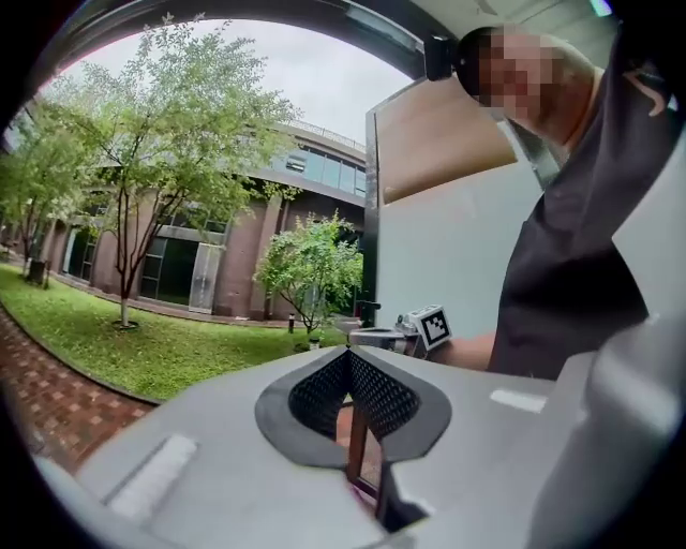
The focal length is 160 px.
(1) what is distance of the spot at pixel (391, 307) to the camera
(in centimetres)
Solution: 58.3 cm
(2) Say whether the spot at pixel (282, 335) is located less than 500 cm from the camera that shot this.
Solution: yes
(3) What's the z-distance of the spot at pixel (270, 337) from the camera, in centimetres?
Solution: 339.4 cm
